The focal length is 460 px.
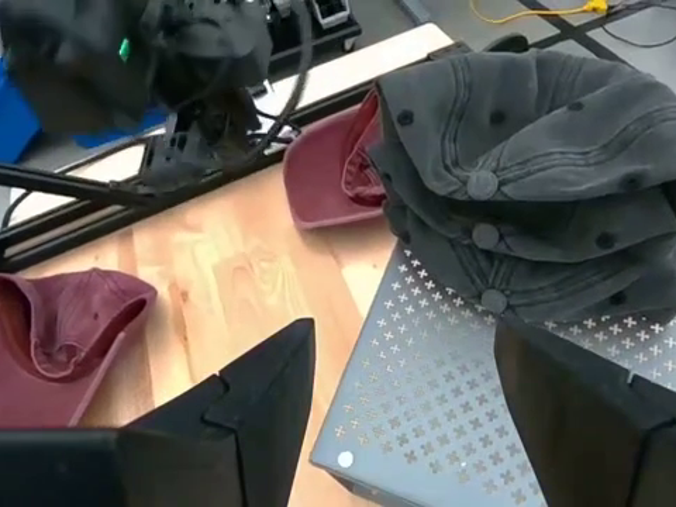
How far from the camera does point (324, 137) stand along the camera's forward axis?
0.590m

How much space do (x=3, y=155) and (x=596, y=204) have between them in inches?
101.23

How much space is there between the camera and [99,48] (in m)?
0.235

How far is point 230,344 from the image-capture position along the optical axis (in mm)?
505

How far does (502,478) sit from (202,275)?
1.373ft

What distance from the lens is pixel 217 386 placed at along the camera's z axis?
7.0 centimetres

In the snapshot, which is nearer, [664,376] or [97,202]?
[664,376]

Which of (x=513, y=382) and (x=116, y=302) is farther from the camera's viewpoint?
(x=116, y=302)

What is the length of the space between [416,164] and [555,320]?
142mm

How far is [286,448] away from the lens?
8.0 centimetres

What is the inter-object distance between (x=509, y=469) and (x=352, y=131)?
1.409 ft

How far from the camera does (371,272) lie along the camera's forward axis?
519 mm

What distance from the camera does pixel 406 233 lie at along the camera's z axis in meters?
0.326

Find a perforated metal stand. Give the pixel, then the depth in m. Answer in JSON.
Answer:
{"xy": [449, 397], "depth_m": 0.291}

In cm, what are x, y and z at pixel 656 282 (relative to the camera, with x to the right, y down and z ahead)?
(18.8, 1.7, 25.6)

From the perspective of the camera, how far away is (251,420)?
6.3 centimetres

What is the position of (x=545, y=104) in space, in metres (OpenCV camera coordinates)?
(0.133, -0.095, 0.282)

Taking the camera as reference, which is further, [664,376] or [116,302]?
[116,302]
